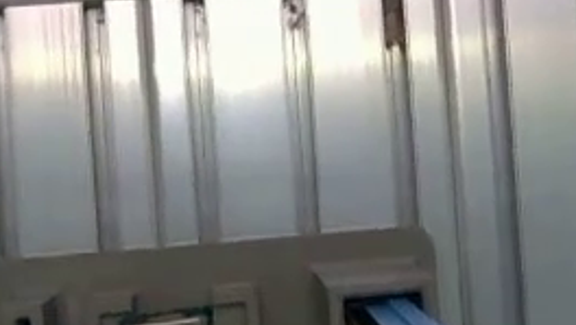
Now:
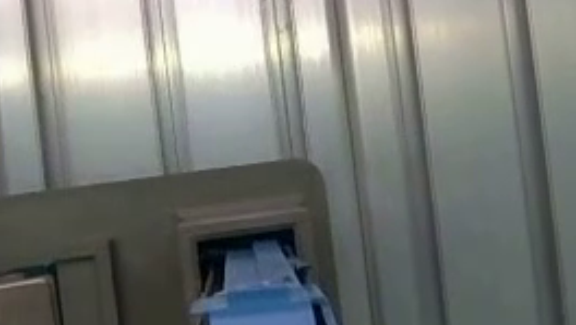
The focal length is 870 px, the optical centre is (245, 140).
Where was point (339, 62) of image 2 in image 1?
[449, 144]
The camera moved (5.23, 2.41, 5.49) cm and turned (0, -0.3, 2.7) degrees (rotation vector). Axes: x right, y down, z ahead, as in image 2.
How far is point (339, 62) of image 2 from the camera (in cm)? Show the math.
Match in image 1: (449, 144)
Lens distortion: small
Corrected for the turn = (449, 144) rotated by (0, 0.3, -2.7) degrees = (454, 134)
Parallax in x = 454 − 339 = 115 px
Pixels from centre = 454 − 245 = 209 px
Depth = (focal length × move right − pixels from centre × move ahead) ÷ parallax = (870 × 5.23 − 209 × 5.49) ÷ 115 = (4550.1 − 1147.41) ÷ 115 = 3402.69 ÷ 115 = 29.6 cm
